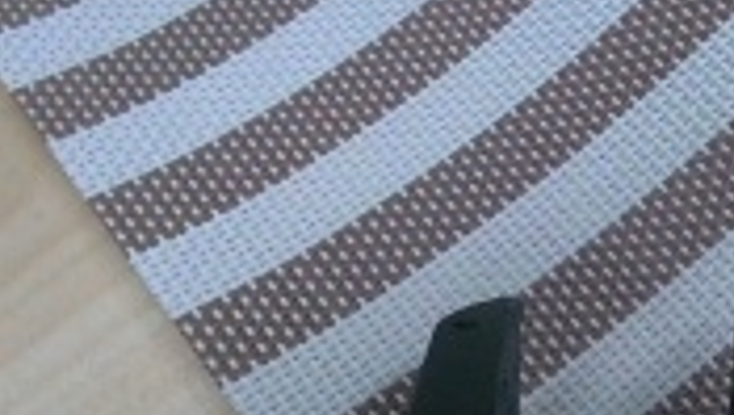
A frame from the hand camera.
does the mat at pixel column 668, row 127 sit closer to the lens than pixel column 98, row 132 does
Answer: yep
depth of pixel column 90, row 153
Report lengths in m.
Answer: 0.140
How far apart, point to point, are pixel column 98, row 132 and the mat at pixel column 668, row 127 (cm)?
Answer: 8.1
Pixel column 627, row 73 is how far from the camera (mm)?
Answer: 120
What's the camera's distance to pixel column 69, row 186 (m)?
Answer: 0.139
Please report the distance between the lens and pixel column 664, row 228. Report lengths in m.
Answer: 0.106
